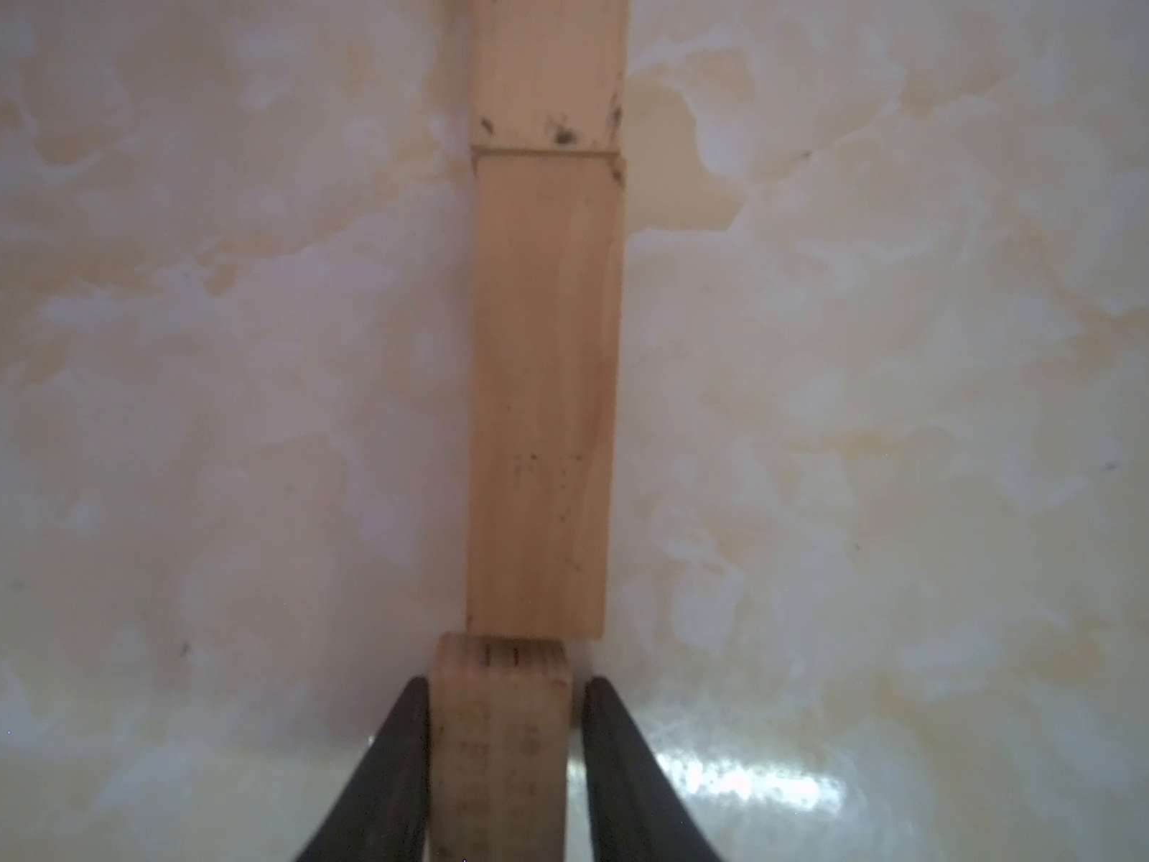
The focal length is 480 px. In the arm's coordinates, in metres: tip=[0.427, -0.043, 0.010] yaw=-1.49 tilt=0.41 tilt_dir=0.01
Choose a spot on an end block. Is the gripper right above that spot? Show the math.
End block: at (500, 745)
Going straight down, the gripper lands at: (511, 700)
Gap right in the picture ≈ -0.003 m
Gap up in the picture ≈ 0.003 m
Picture right, in the arm's axes = (cos(yaw), sin(yaw)) = (cos(-1.49), sin(-1.49)) = (0.081, -0.997)
Picture up, in the arm's axes = (-sin(yaw), cos(yaw)) = (0.997, 0.081)
Move = gap right × picture right + gap up × picture up = -0.003 × (0.081, -0.997) + 0.003 × (0.997, 0.081) = (0.003, 0.003) m
Target = tip + move = (0.427, -0.043) + (0.003, 0.003) = (0.430, -0.040) m
Distance to move = √(0.003² + 0.003²) = 0.004 m
Lined up (within 0.02 m)? 0.004 < 0.02, so yes
